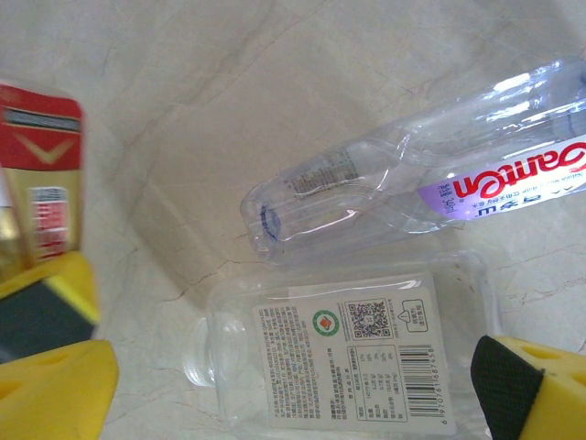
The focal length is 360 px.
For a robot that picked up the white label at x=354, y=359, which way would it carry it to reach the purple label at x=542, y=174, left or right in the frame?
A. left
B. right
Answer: B
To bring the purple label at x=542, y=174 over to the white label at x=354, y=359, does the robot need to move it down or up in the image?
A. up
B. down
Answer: B
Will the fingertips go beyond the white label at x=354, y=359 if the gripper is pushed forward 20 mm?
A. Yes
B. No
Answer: B
